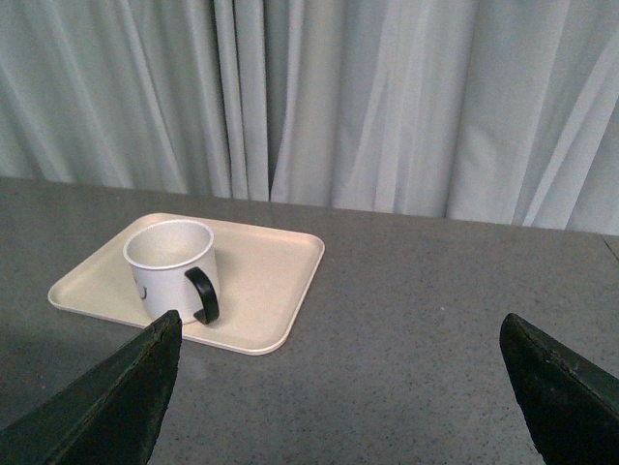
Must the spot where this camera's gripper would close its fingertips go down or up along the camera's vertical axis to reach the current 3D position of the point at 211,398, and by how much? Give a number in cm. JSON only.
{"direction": "down", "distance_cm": 12.4}

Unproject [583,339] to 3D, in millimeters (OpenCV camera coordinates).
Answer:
(290, 108, 403)

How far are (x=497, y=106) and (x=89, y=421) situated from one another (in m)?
0.545

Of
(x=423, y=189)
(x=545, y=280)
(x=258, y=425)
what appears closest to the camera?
(x=258, y=425)

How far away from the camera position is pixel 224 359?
0.385 m

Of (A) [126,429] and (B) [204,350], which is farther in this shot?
(B) [204,350]

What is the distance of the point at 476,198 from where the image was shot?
1.880 ft

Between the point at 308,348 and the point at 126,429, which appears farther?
the point at 308,348

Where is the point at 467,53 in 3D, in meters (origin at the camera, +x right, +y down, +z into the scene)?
(0.203, -0.236, 0.491)

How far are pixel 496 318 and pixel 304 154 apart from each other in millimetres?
366

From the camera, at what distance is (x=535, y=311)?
439 mm

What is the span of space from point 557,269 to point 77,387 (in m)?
0.570

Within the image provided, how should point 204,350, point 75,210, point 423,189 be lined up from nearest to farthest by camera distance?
point 204,350, point 423,189, point 75,210

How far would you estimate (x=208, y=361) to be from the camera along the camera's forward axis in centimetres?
38.4

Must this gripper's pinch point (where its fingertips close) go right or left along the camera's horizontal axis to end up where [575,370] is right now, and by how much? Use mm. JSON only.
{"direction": "right", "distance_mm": 45}

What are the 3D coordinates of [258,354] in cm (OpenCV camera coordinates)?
(-5.2, 11.8, 38.9)

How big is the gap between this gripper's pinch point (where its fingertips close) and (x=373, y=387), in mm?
288

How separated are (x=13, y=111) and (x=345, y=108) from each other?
2.034 ft

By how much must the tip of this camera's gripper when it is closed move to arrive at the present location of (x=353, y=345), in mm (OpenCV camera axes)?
(38, 90, 301)

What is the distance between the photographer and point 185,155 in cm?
68.3

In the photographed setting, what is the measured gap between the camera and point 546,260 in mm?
523

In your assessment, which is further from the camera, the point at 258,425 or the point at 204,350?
the point at 204,350

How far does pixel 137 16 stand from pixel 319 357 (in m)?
0.535

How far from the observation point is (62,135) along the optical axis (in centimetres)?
72.8

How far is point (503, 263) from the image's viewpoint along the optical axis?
0.516m

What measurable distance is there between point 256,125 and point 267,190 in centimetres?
11.4

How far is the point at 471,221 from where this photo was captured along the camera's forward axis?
1.992 feet
